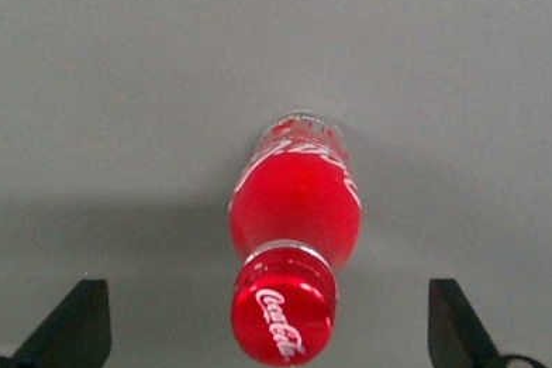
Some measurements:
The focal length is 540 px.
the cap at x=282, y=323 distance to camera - 13 cm
